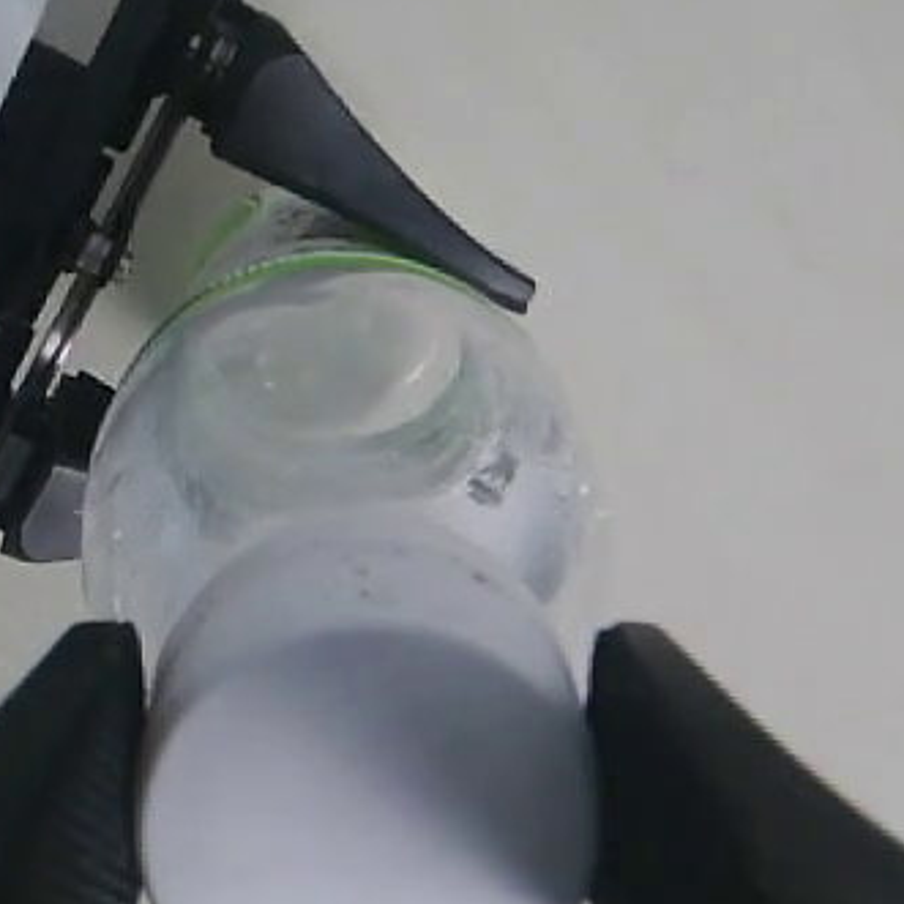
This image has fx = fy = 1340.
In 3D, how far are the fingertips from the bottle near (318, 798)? 1.3 in
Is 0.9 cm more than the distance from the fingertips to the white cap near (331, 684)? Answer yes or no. no
